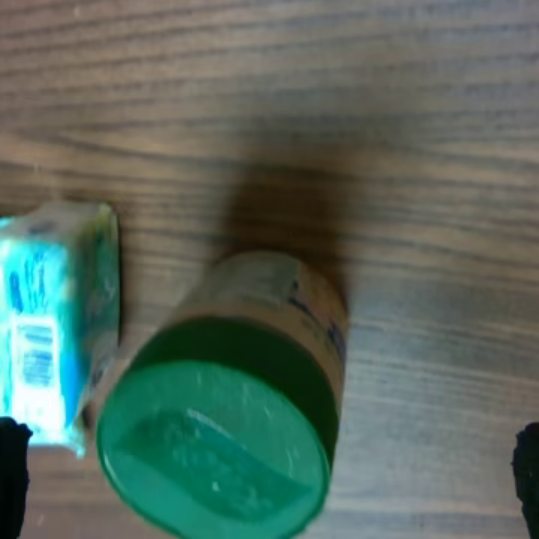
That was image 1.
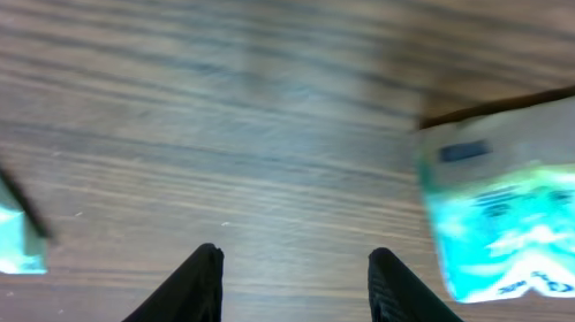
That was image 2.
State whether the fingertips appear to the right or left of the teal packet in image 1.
right
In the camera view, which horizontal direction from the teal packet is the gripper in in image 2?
left
